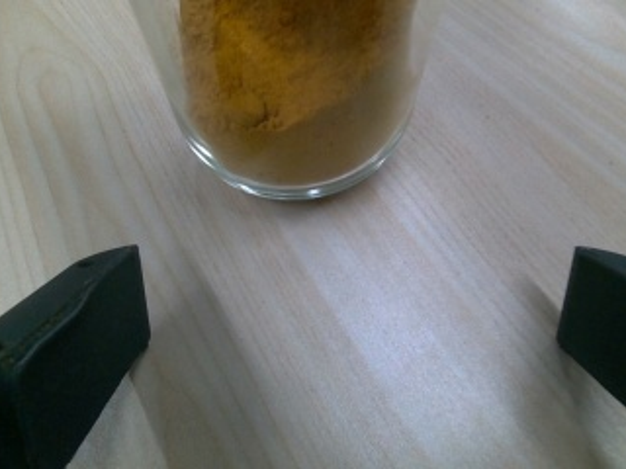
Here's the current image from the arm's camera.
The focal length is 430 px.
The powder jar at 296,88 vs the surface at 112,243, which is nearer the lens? The powder jar at 296,88.
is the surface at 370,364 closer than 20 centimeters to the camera Yes.
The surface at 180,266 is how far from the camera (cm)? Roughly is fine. 13 centimeters.
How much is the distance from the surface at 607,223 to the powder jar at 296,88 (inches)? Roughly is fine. 4 inches.
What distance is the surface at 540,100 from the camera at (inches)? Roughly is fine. 6 inches.
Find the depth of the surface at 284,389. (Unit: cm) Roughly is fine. 11 centimeters.
